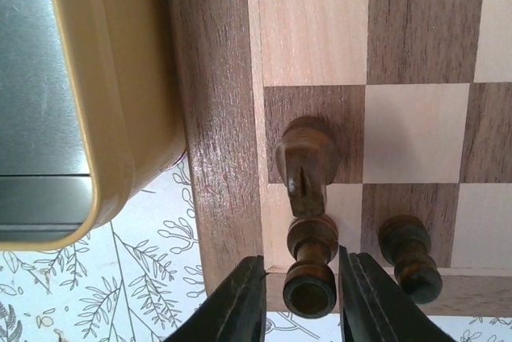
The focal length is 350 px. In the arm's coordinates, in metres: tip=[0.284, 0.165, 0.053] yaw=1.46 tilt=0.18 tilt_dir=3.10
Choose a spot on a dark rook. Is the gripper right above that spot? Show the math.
Dark rook: at (309, 266)
Spot straight below the gripper: (308, 274)
Gap right in the image ≈ 0.000 m
Gap up in the image ≈ 0.007 m
Image right, in the arm's axes = (cos(yaw), sin(yaw)) = (cos(1.46), sin(1.46)) = (0.111, 0.994)
Image up, in the arm's axes = (-sin(yaw), cos(yaw)) = (-0.994, 0.111)
Move = gap right × image right + gap up × image up = 0.000 × (0.111, 0.994) + 0.007 × (-0.994, 0.111) = (-0.007, 0.001) m
New position = tip + move = (0.284, 0.165) + (-0.007, 0.001) = (0.277, 0.166) m
Distance to move = √((-0.007)² + 0.001²) = 0.007 m
Lined up (within 0.02 m)? 0.007 < 0.02, so yes
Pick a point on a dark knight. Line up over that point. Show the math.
Dark knight: at (306, 160)
Spot straight below the gripper: (308, 274)
Gap right in the image ≈ 0.001 m
Gap up in the image ≈ 0.037 m
Image right, in the arm's axes = (cos(yaw), sin(yaw)) = (cos(1.46), sin(1.46)) = (0.111, 0.994)
Image up, in the arm's axes = (-sin(yaw), cos(yaw)) = (-0.994, 0.111)
Move = gap right × image right + gap up × image up = 0.001 × (0.111, 0.994) + 0.037 × (-0.994, 0.111) = (-0.037, 0.005) m
New position = tip + move = (0.284, 0.165) + (-0.037, 0.005) = (0.247, 0.170) m
Distance to move = √((-0.037)² + 0.005²) = 0.037 m
Lined up already (within 0.02 m)? 0.037 ≥ 0.02, so no
